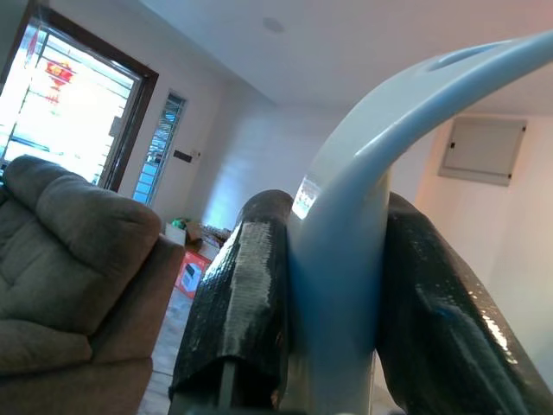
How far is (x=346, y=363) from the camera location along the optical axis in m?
0.074

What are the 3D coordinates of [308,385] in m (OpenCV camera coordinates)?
(0.007, 0.039, 0.075)

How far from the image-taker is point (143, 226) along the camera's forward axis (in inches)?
39.47

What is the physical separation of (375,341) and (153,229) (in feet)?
3.390

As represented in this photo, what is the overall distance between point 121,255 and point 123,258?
0.011 meters

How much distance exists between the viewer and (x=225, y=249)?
0.065 metres

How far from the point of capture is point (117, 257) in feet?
3.161

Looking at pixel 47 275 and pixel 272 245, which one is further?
pixel 47 275

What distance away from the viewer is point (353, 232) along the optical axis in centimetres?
6.3

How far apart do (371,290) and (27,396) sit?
3.592 feet

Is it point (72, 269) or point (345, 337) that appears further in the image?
point (72, 269)

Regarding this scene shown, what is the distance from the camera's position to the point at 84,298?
0.930m

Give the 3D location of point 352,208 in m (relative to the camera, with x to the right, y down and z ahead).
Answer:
(0.013, 0.001, 0.062)

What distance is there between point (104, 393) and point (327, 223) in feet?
3.722

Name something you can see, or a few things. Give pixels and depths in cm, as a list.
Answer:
- dustpan handle (371,174): 6.0 cm

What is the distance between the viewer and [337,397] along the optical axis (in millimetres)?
76

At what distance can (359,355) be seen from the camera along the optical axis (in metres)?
0.074
